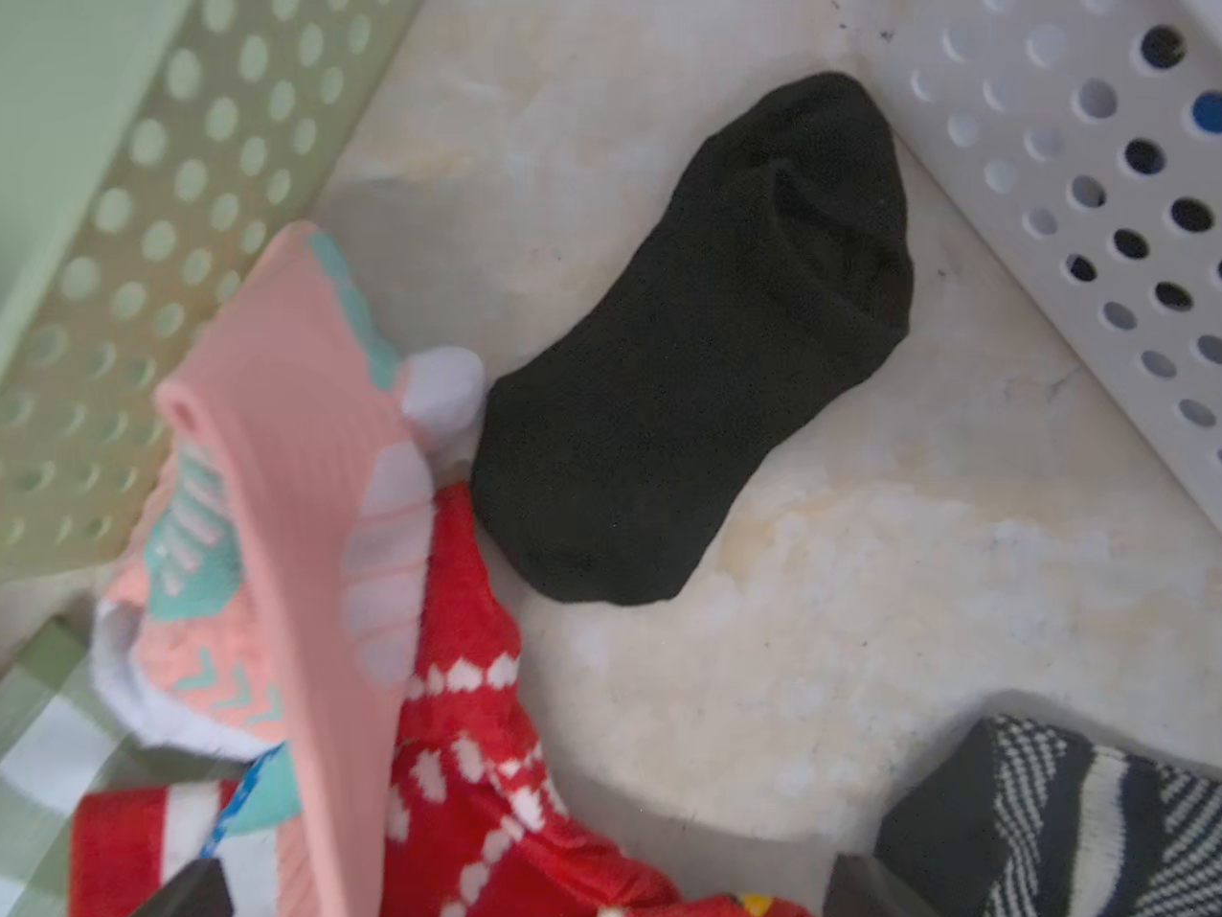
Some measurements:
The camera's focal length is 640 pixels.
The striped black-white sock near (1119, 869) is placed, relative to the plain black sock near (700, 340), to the right in this shot.
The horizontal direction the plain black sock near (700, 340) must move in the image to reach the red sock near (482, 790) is left.
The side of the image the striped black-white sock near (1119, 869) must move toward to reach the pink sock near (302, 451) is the left.
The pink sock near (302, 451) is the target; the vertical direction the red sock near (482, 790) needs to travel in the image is up.
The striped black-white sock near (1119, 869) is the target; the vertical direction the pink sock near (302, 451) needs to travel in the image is down.
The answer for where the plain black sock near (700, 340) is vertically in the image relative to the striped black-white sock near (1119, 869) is up.
